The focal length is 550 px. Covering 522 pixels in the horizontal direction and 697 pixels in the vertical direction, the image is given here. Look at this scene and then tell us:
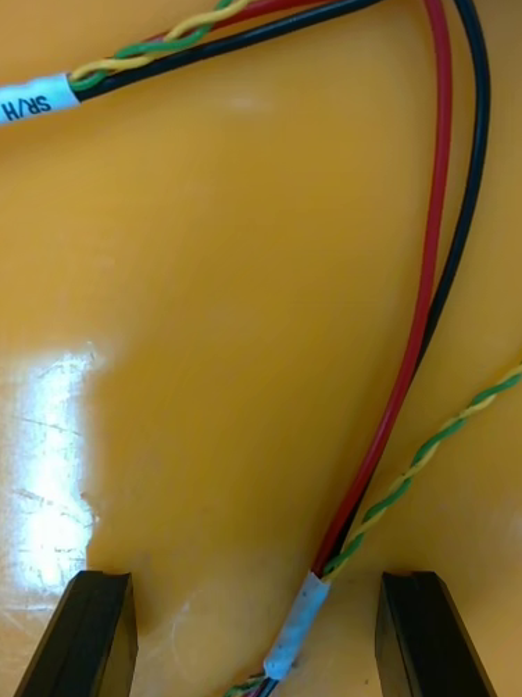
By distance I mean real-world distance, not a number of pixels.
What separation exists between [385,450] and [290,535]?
0.02 m

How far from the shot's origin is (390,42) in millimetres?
72

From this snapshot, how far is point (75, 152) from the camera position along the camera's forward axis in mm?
78

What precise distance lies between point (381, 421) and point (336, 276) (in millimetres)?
25

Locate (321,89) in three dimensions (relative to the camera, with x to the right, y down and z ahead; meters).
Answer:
(0.008, -0.036, 0.075)

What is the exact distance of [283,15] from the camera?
7.1 centimetres

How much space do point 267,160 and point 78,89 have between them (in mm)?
27

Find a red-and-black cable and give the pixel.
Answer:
(438,225)

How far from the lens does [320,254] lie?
0.270 ft

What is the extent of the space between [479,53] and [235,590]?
0.315 feet

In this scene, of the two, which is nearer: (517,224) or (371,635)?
(517,224)

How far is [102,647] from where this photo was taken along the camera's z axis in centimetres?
8.5

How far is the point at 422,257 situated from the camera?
82 mm

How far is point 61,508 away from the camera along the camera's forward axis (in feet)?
0.32

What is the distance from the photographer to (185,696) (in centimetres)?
11.2

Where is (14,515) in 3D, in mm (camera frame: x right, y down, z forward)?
(-44, 30, 99)

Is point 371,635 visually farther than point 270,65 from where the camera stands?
Yes
